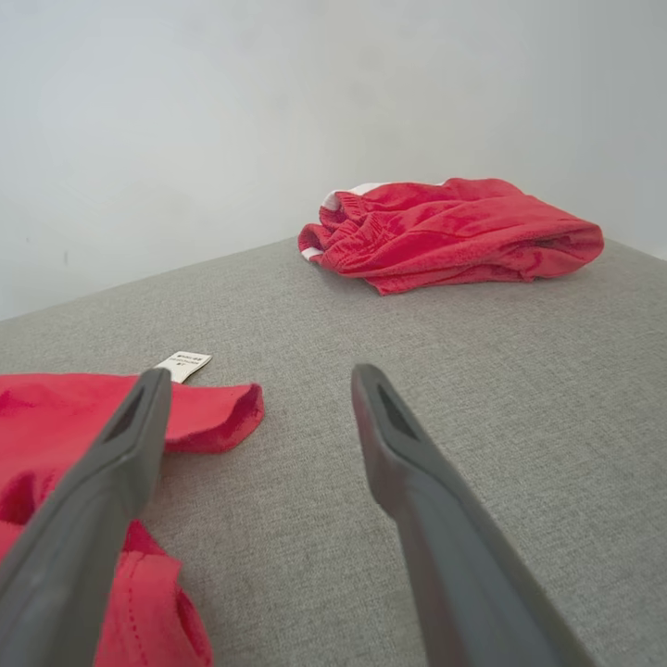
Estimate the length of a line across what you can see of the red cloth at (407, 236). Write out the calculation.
Actual size ≈ 21.0 cm
Edge pixels: (298, 244), (594, 225)
Apparent size = √((594 - 298)² + (244 - 225)²) = 297 px
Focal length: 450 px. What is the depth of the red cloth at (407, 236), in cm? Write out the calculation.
Depth = focal length · actual size / apparent size = 450 · 21.0 / 297 = 31.8 cm
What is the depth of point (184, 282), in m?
0.41
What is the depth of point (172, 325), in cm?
33.1
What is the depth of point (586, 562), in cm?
15.1
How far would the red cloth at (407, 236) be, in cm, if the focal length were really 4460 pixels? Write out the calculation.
Depth = focal length · actual size / apparent size = 4460 · 21.0 / 297 = 315.4 cm
